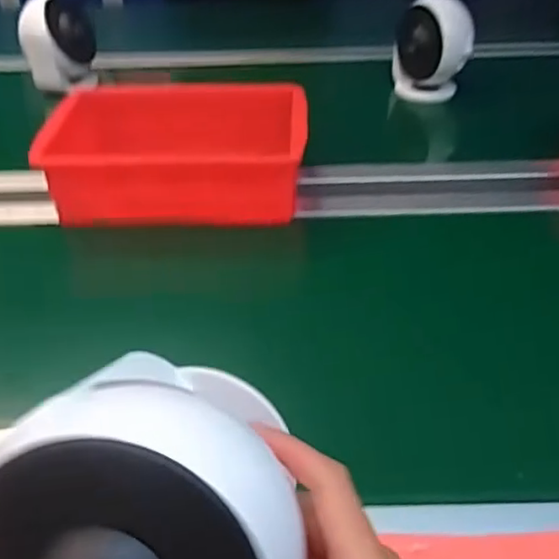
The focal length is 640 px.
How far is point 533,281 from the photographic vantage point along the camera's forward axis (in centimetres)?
76.5

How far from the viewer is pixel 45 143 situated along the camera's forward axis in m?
0.734

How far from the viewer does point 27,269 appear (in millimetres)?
1494

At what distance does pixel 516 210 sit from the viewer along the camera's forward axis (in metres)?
0.756

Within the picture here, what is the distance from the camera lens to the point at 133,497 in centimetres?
18.2

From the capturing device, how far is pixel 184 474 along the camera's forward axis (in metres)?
0.182

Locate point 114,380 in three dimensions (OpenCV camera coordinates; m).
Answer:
(-0.060, 0.039, 0.230)

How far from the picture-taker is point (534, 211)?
74.2 cm

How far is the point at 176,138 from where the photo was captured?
899 mm

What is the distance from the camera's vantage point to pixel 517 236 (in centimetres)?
76.3

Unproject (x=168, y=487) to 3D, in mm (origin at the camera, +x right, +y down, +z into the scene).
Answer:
(-33, 63, 182)
